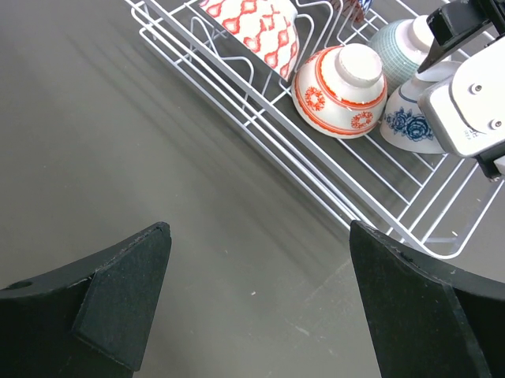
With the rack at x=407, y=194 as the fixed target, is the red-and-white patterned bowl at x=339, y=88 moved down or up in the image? down
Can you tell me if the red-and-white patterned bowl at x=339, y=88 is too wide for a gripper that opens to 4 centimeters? Yes
